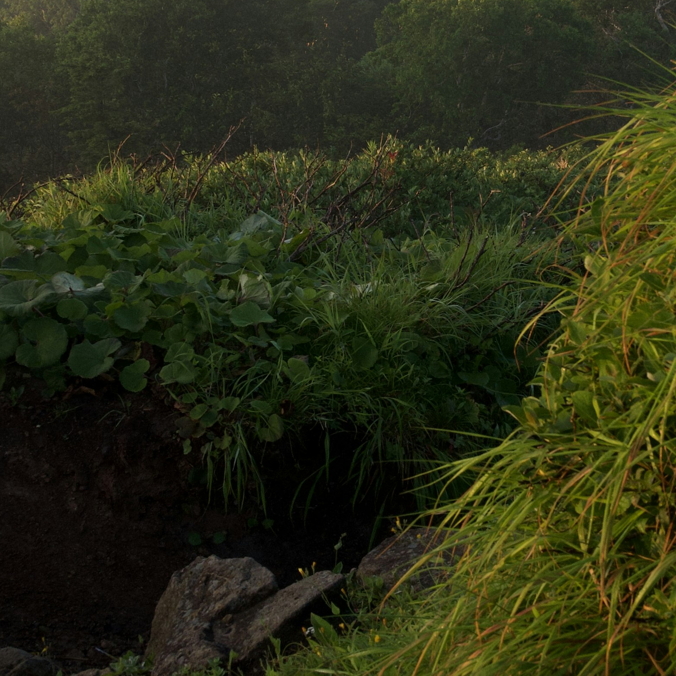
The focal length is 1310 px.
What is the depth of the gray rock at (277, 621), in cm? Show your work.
Edge pixels: (218, 646), (343, 580)
Real size ≈ 37.8 cm
Apparent size = √((343 - 218)² + (646 - 580)²) = 141 px
Distance = focal length · real size / apparent size = 1310 · 37.8 / 141 = 351.2 cm
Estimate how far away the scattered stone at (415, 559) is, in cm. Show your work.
Edge pixels: (356, 565), (463, 550)
Real size ≈ 29.7 cm
Apparent size = √((463 - 356)² + (565 - 550)²) = 108 px
Distance = focal length · real size / apparent size = 1310 · 29.7 / 108 = 360.2 cm
